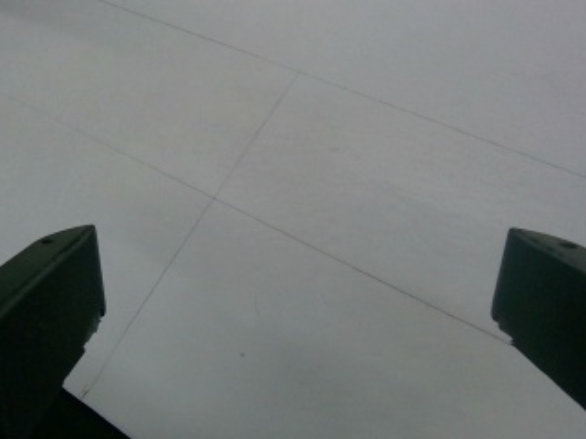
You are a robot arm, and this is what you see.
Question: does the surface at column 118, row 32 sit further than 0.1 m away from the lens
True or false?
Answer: True.

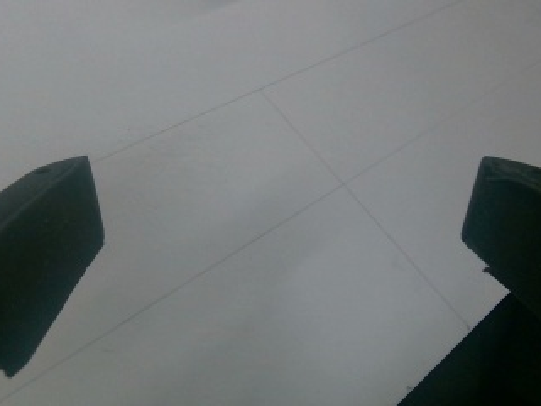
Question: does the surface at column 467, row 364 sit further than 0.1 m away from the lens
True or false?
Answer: True.

